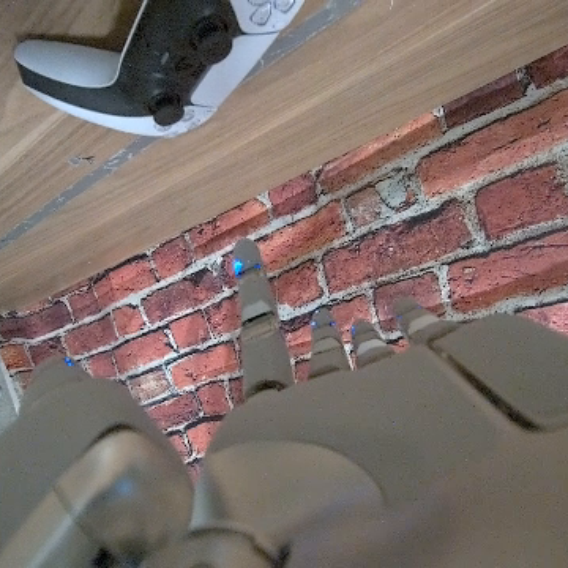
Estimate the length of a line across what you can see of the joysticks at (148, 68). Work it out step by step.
Real span: about 12.7 cm
Edge pixels: (18, 68), (251, 68)
Span in pixels = 251 - 18 = 233 px
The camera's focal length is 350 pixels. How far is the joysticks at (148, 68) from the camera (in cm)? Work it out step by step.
Distance = focal length * real span / span in pixels = 350 * 12.7 / 233 = 19.1 cm
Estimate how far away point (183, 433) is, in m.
0.754
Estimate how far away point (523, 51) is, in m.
0.381
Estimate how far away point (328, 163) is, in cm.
54.3
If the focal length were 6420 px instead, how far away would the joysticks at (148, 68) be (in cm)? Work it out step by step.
Distance = focal length * real span / span in pixels = 6420 * 12.7 / 233 = 349.9 cm
